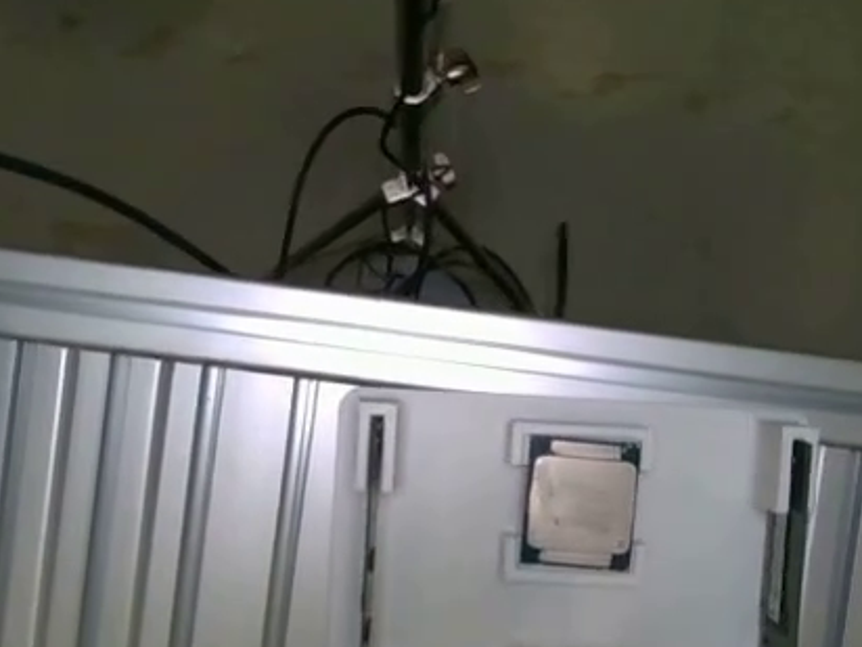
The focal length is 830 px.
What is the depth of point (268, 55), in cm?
119.4
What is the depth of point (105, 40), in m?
1.189
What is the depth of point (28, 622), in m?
0.342
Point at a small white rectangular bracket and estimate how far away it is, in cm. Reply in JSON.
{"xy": [779, 436], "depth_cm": 32.1}
